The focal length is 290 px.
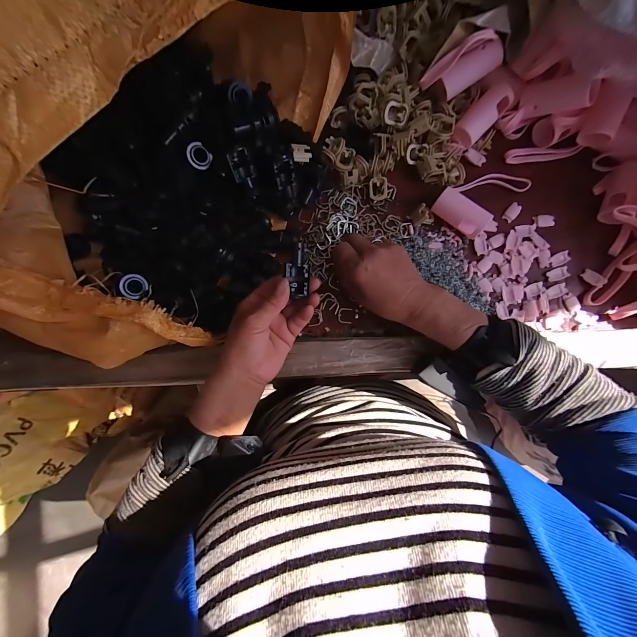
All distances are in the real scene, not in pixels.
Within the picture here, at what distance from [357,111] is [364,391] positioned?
0.332 m

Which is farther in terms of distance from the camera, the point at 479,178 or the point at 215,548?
the point at 479,178

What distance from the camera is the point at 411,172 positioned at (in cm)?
35.7

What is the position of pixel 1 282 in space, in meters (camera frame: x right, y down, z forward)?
(-0.294, -0.034, 0.265)

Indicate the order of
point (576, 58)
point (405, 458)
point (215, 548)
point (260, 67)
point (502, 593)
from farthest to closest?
point (260, 67)
point (576, 58)
point (405, 458)
point (215, 548)
point (502, 593)

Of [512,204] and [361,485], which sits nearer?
[361,485]

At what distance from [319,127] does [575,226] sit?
33.2cm

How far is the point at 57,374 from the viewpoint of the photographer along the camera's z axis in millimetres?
328

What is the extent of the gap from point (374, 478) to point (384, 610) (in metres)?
0.056

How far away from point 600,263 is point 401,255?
0.261 metres

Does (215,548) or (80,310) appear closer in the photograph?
(215,548)

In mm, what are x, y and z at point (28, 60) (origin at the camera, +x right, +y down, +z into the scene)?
(-156, -139, 154)

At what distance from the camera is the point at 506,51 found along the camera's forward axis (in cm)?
30.2

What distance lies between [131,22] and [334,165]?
0.223 metres

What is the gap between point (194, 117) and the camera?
0.309m

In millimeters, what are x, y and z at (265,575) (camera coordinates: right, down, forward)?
(-27, 128, 142)

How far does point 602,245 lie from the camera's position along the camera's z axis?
0.344m

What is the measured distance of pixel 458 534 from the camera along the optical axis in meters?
0.141

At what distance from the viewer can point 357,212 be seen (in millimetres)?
352

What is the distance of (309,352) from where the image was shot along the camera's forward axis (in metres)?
0.328

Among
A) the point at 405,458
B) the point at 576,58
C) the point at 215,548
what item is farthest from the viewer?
the point at 576,58

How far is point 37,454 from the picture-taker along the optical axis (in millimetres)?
857

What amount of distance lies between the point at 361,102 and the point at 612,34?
0.712 feet
